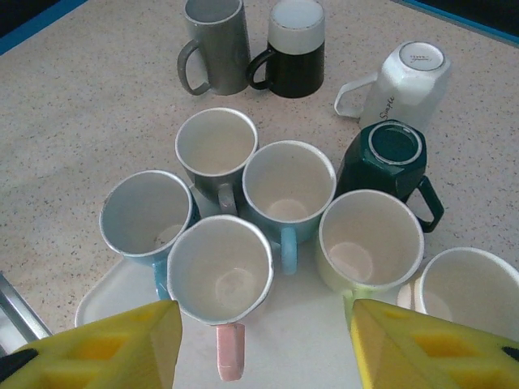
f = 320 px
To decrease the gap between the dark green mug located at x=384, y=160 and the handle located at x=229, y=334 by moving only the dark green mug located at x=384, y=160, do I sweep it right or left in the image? left
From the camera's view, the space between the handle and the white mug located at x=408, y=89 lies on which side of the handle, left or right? right
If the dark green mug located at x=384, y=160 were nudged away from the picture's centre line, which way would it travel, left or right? right
